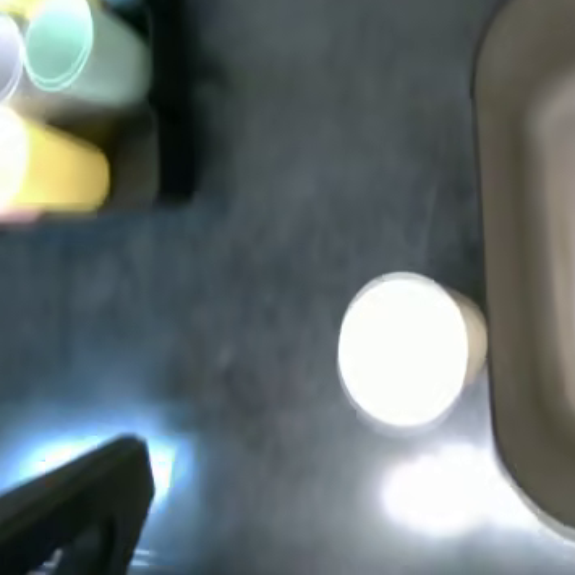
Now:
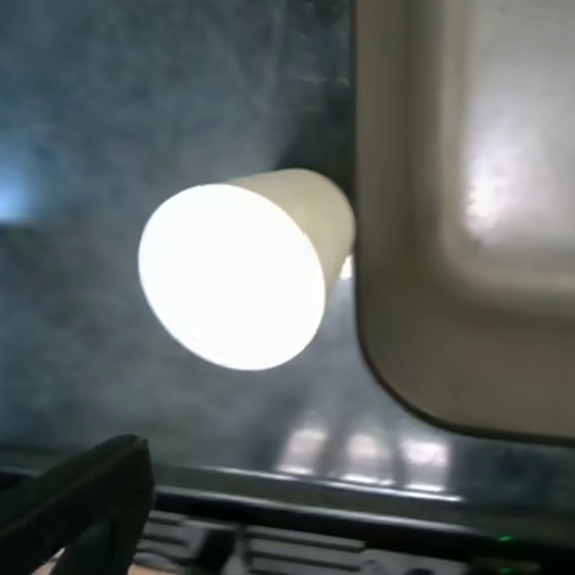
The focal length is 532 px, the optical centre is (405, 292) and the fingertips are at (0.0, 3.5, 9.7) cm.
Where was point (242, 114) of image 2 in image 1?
[404, 265]
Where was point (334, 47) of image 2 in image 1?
[467, 215]
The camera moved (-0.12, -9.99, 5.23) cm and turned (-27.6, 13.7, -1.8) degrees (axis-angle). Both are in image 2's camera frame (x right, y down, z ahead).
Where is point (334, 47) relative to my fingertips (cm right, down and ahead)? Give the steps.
Match in image 1: (467, 215)
Lens distortion: small
Without the rotation = (467, 215) rotated by (27.6, -13.7, 1.8) degrees = (344, -93)
Shift in y = -93 − 47 = -140 px
Pixels from centre = -93 − 292 = -385 px
Depth = (focal length × move down − pixels from centre × move ahead) / shift = (532 × (-9.99) − (-385) × 5.23) / (-140) = (-5314.68 − (-2013.55)) / (-140) = -3301.13 / (-140) = 23.6 cm
Right of the camera = (x − centre x) × depth / focal length = (334 − 405) × 23.6 / 532 = -3.1 cm
Down from the camera = (y − centre y) × depth / focal length = (47 − 292) × 23.6 / 532 = -10.9 cm
Offset = (right, down, depth) − fingertips = (-3.1, -10.9, 23.6) − (0.0, 3.5, 9.7) = (-3.1, -14.4, 13.9) cm
Between the fingers? no
